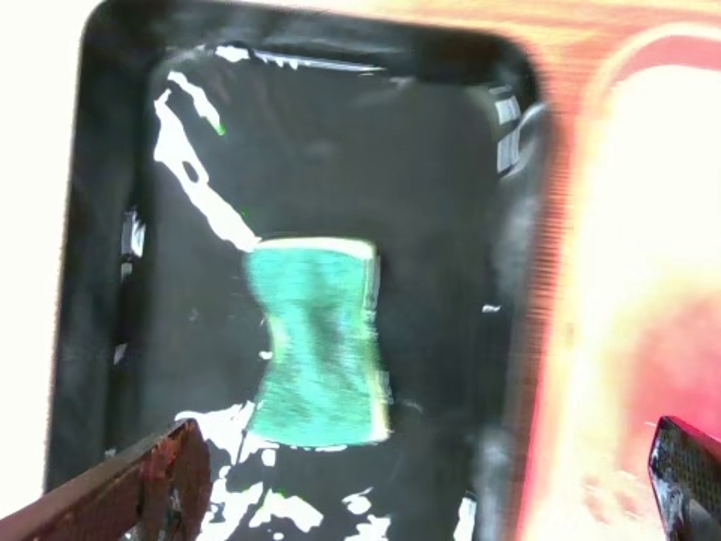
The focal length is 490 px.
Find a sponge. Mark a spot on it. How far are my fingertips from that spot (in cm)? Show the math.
Where the fingertips would meet: pixel (426, 444), depth ≈ 9.5 cm
Sponge: pixel (314, 275), depth ≈ 20.3 cm
Ahead = object depth − fingertip depth = 20.3 − 9.5 = 10.8 cm
Right of the fingertips ≈ -4.8 cm
Down from the fingertips ≈ -3.2 cm
Distance = √(ahead² + right² + down²) = √(10.8² + (-4.8)² + (-3.2)²) = 12.2 cm
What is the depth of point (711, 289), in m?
0.240
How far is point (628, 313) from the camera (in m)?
0.239
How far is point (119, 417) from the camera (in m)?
0.227
